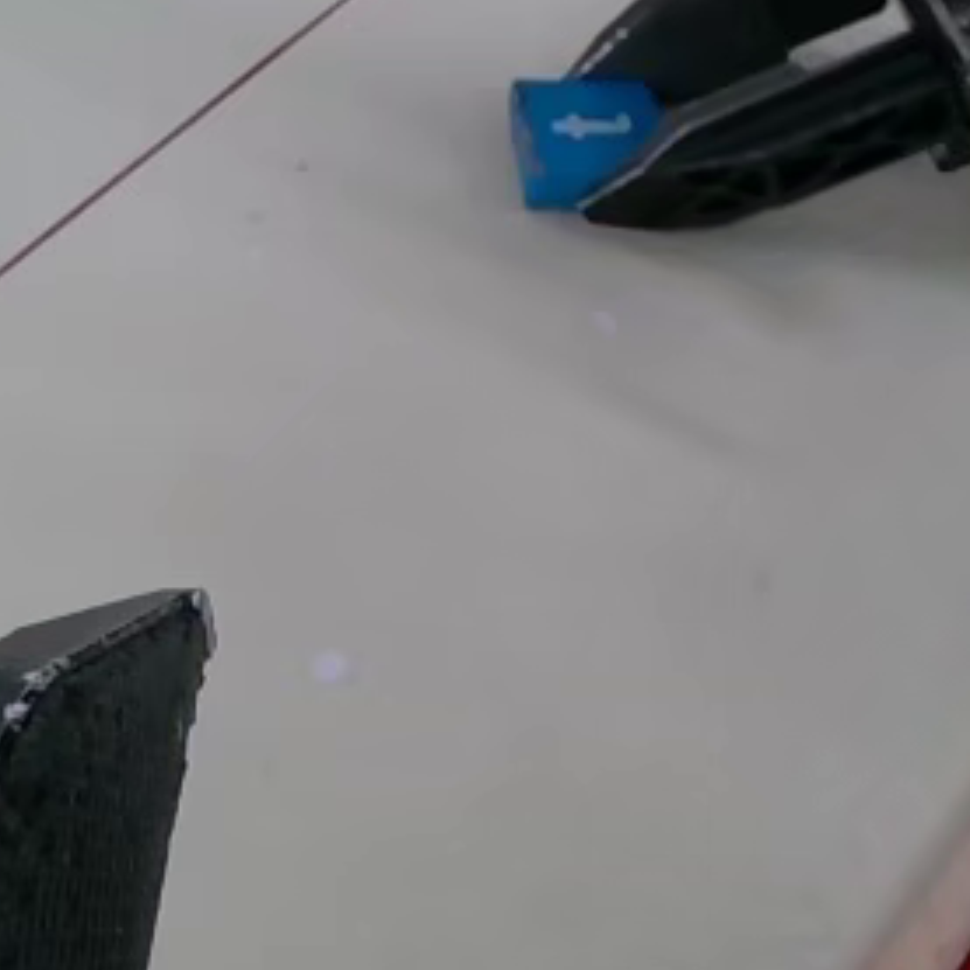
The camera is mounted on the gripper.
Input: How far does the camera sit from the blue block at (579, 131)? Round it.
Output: From where the picture was taken, the blue block at (579, 131) is about 27 cm away.
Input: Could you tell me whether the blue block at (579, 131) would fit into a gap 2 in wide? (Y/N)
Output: Y
